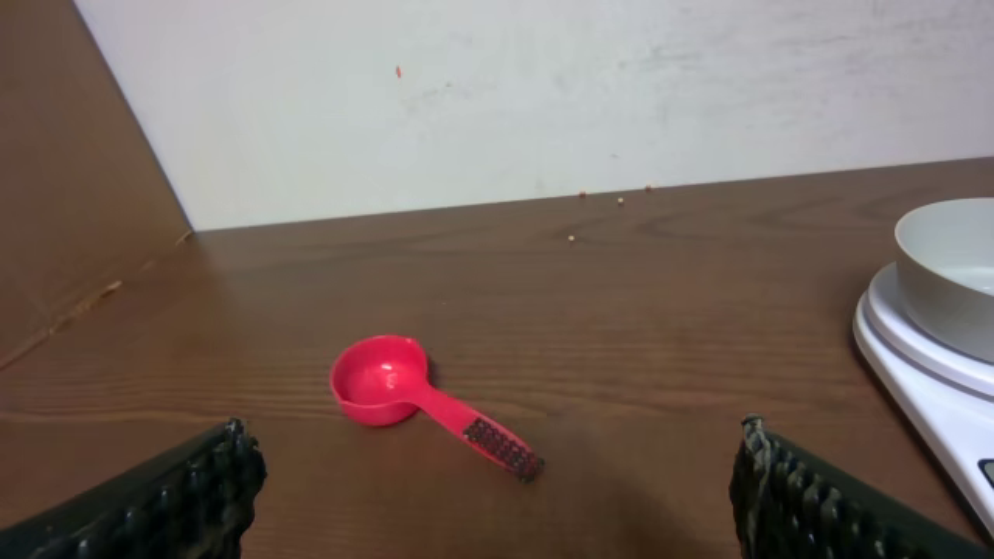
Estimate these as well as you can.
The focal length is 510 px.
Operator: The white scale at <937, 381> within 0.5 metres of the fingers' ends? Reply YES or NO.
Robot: YES.
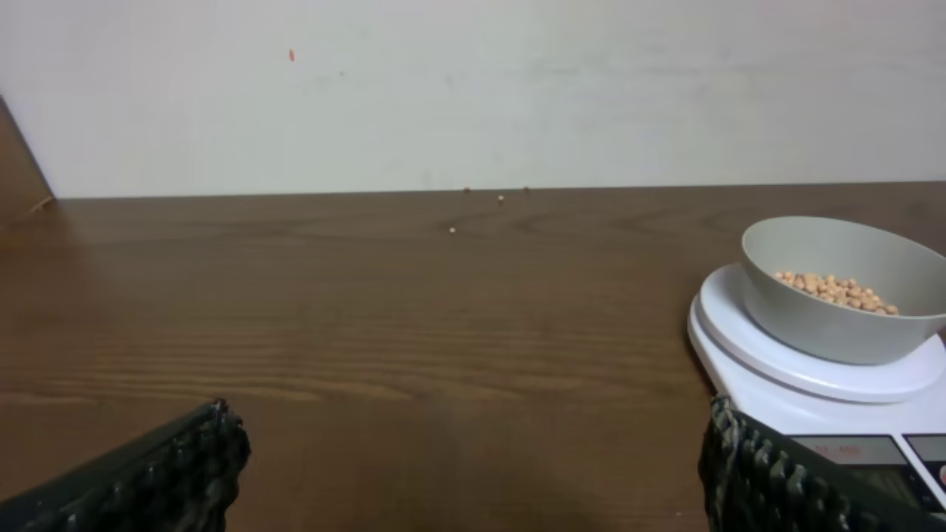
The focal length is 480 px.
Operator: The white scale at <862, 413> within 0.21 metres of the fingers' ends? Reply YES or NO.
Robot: NO.
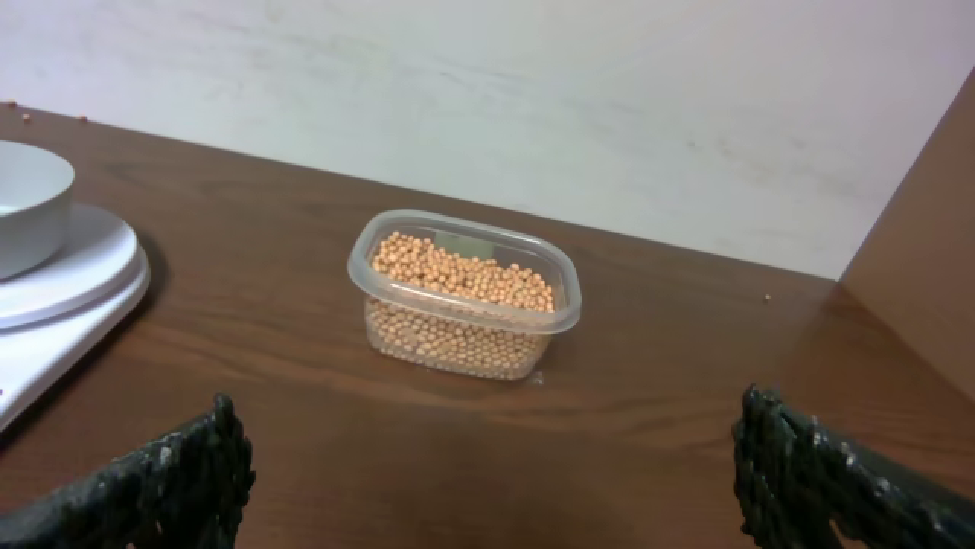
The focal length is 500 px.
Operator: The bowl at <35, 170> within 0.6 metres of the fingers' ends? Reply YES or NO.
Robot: YES.
